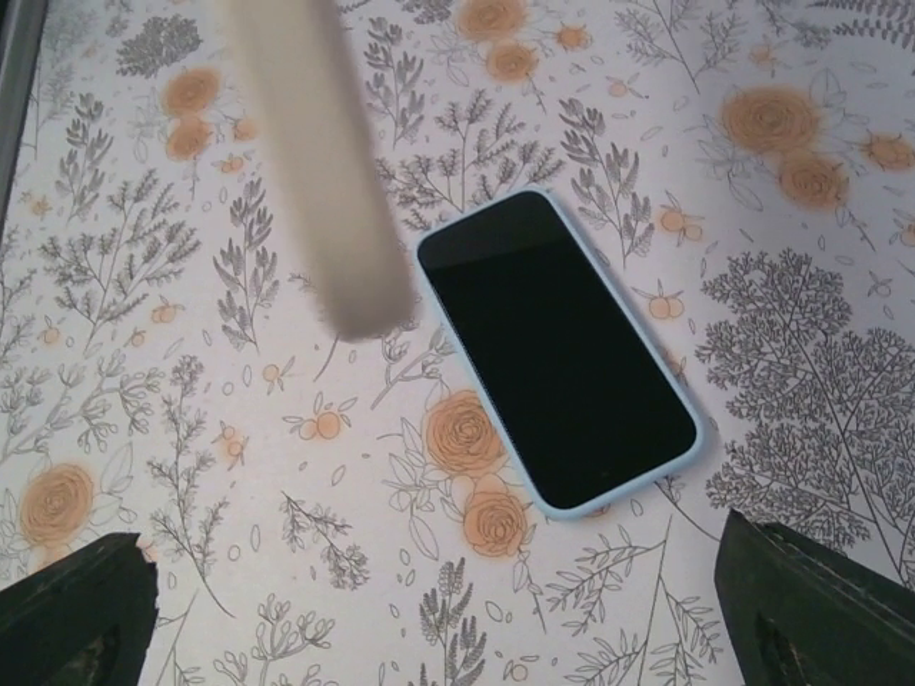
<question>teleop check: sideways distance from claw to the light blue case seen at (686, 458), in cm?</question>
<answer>Right: 9.4 centimetres.</answer>
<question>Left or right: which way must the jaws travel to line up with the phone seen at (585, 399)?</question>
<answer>Right.</answer>
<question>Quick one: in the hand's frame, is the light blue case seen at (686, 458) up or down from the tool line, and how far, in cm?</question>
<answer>Down: 7.1 centimetres.</answer>
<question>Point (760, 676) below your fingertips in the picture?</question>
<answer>Yes.</answer>
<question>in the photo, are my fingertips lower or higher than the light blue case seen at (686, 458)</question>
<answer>Lower.</answer>
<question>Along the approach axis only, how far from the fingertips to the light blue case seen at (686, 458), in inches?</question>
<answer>About 5.1 inches.</answer>
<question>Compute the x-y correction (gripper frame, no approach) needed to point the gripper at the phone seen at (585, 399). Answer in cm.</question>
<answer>Right: 5.7 centimetres, then down: 5.8 centimetres.</answer>
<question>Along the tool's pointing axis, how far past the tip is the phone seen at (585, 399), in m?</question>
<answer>About 0.153 metres.</answer>
